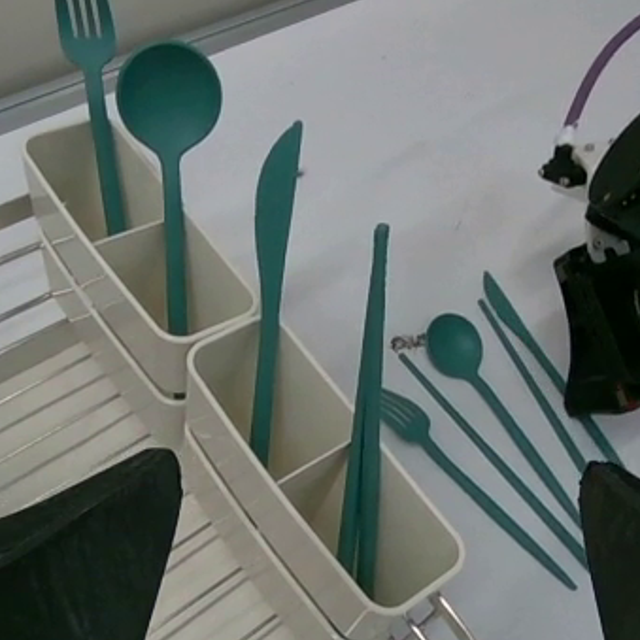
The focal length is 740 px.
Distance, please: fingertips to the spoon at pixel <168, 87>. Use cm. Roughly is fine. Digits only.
22
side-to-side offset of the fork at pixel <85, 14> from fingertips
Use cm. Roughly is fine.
left 13
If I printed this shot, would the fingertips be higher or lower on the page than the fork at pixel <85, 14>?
lower
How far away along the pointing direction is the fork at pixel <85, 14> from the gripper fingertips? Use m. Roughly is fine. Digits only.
0.24
